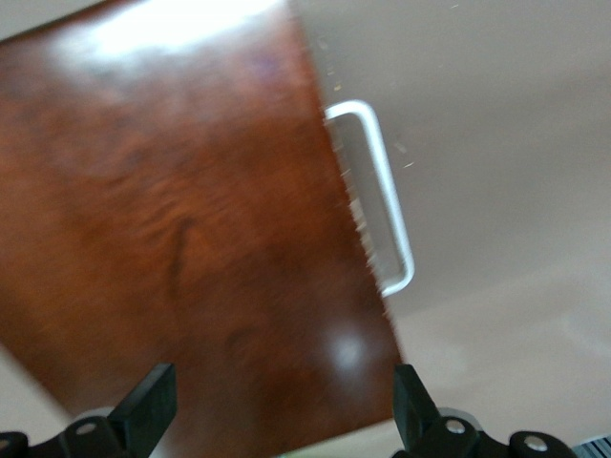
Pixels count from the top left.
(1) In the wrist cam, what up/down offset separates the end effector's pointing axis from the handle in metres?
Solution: up: 0.18 meters
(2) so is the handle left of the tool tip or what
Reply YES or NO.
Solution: NO
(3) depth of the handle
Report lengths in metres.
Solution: about 0.41 meters
